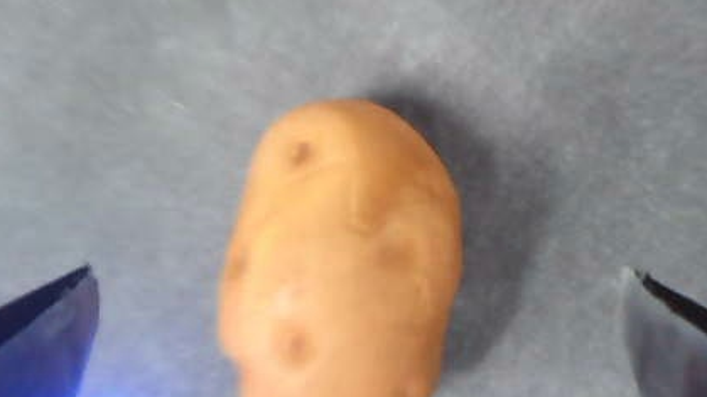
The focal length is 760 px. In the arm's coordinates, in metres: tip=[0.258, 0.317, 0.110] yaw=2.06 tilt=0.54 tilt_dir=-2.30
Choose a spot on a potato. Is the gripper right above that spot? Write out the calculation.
Potato: at (340, 276)
Where the gripper would land: (413, 275)
Error right in the picture ≈ -0.017 m
Error up in the picture ≈ -0.001 m
Picture right, in the arm's axes = (cos(yaw), sin(yaw)) = (cos(2.06), sin(2.06)) = (-0.470, 0.883)
Picture up, in the arm's axes = (-sin(yaw), cos(yaw)) = (-0.883, -0.470)
Move = error right × picture right + error up × picture up = -0.017 × (-0.470, 0.883) + (-0.001) × (-0.883, -0.470) = (0.009, -0.015) m
New position = tip + move = (0.258, 0.317) + (0.009, -0.015) = (0.267, 0.302) m
Distance to move = √(0.009² + (-0.015)²) = 0.017 m
Lined up (within 0.02 m)? 0.017 < 0.02, so yes
